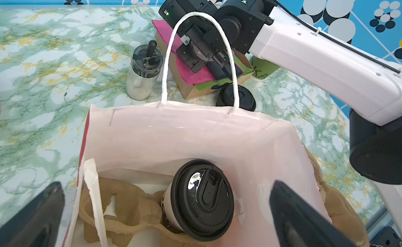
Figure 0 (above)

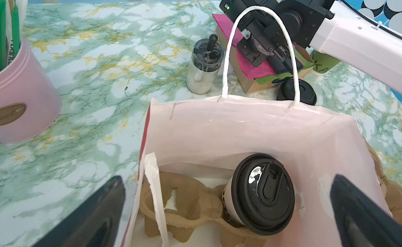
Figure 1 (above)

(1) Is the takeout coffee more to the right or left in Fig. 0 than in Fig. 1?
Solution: left
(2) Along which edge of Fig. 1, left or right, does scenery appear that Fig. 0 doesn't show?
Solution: left
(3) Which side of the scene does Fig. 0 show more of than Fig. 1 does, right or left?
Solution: right
